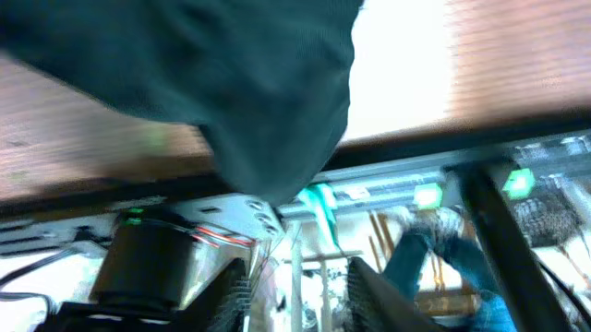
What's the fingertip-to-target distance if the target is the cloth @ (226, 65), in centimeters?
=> About 11.4cm.
